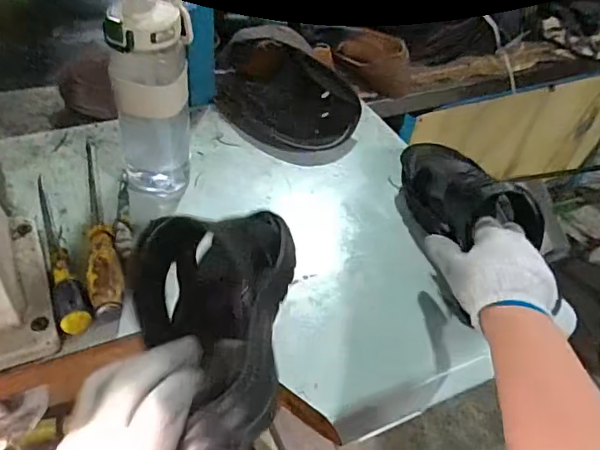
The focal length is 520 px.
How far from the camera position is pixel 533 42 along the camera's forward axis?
3.800 feet

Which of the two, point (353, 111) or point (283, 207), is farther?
point (353, 111)

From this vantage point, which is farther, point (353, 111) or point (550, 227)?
point (550, 227)

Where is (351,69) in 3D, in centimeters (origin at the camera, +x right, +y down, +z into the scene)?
(9.2, -28.1, 93.9)

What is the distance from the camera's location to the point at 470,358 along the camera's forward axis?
51.2cm

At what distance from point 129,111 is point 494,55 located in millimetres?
803

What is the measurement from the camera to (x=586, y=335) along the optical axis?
1.845 meters

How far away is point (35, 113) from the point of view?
832mm

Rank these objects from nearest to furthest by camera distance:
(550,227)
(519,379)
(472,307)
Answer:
1. (519,379)
2. (472,307)
3. (550,227)

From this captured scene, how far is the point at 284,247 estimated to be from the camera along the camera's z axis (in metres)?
0.456

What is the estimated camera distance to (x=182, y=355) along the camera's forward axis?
31.2 centimetres

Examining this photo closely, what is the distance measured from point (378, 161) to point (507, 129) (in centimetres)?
98.3

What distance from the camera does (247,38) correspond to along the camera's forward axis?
779mm

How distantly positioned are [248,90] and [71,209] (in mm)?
310

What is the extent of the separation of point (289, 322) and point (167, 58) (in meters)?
0.295

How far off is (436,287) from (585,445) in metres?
0.249

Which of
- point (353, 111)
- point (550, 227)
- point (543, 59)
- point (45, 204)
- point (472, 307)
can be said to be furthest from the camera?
point (550, 227)

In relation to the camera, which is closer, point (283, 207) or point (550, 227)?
point (283, 207)

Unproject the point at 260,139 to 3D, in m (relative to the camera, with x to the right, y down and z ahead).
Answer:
(-0.057, -0.124, 0.749)

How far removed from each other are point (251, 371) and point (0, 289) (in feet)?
0.876

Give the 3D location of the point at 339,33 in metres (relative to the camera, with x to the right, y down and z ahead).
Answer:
(0.067, -0.331, 0.901)

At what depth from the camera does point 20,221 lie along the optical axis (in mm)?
552

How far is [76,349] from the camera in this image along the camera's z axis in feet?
1.575
